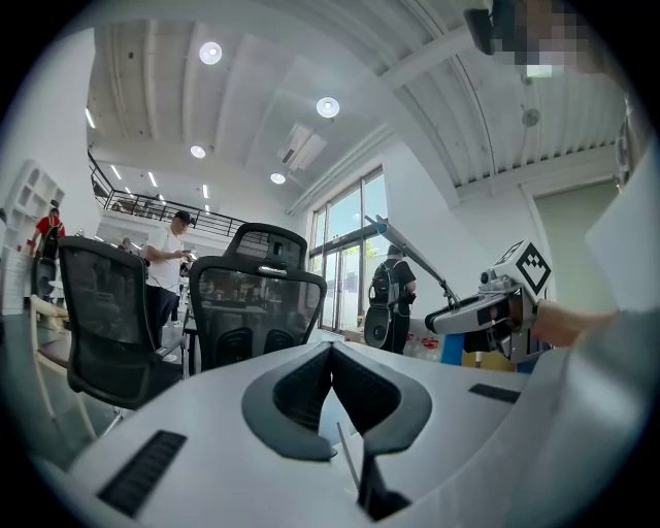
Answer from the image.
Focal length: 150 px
Is the point at (368, 269) farther from the camera than the point at (331, 285)? True or false?
False
Tell me the distance from the viewpoint to the point at (447, 222). Reply in plain English.
Measured from the camera, the point at (447, 222) is 6.6 feet away.
What distance separates the point at (337, 204) from the camera? Reply in plain English.
The estimated depth of the point at (337, 204) from the camera is 16.0 feet.
Quick check: how far is the point at (266, 166) from the point at (337, 204)? Reply in plain English.
The real-world distance between the point at (266, 166) and the point at (337, 204) is approximately 9.1 feet.
